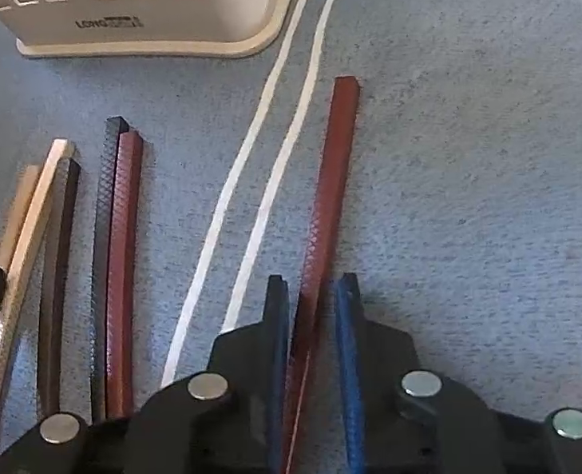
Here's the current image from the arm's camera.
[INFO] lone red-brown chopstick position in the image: column 327, row 200
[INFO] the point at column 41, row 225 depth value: 15.4 centimeters
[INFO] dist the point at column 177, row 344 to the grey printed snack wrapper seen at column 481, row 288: not in this picture
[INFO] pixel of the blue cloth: column 523, row 128
